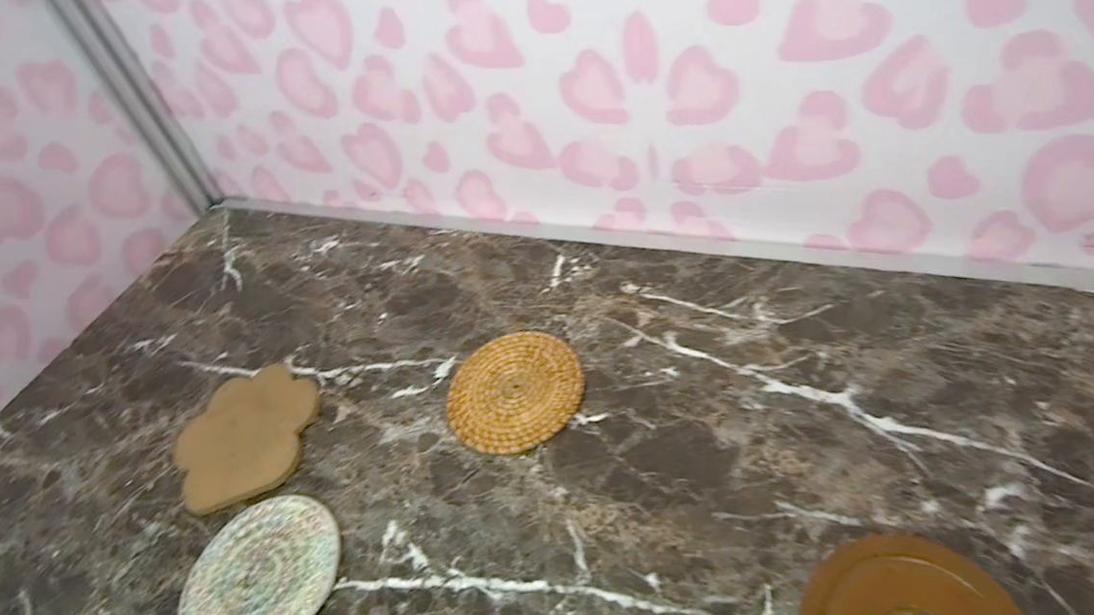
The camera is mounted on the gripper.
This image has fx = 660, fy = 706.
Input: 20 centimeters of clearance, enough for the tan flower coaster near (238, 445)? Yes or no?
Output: Yes.
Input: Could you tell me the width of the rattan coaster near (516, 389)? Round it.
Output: Approximately 10 centimeters.
